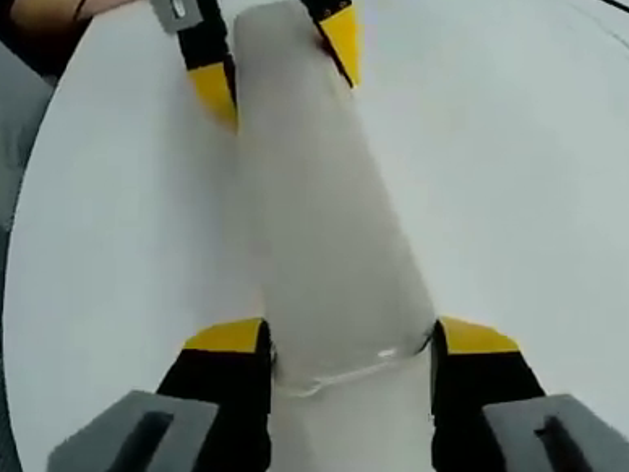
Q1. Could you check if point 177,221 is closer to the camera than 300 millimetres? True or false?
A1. True.

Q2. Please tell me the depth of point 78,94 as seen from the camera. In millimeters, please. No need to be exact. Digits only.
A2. 241

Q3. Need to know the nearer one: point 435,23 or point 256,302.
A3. point 256,302

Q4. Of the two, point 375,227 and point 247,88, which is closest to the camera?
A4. point 375,227

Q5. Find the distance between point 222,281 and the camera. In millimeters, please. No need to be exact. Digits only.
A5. 158

